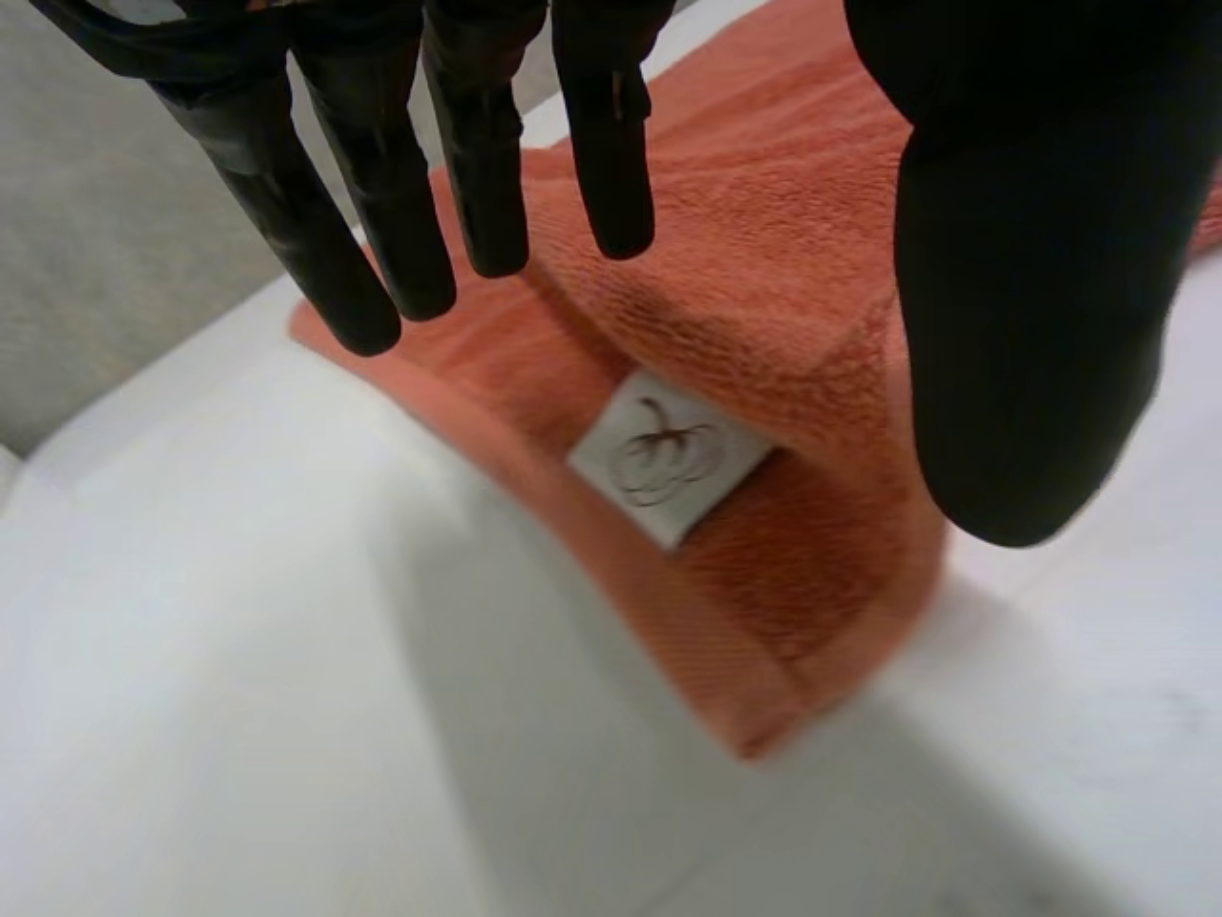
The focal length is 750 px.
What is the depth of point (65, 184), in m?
0.482
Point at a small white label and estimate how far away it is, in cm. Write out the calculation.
Pixel: (669, 457)
Opposite edges: (619, 505), (709, 403)
Size in pixels = √((709 - 619)² + (505 - 403)²) = 136 px
Physical size ≈ 3.4 cm
Depth = focal length · physical size / size in pixels = 750 · 3.4 / 136 = 18.8 cm
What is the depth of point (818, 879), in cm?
10.8
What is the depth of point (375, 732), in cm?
16.9
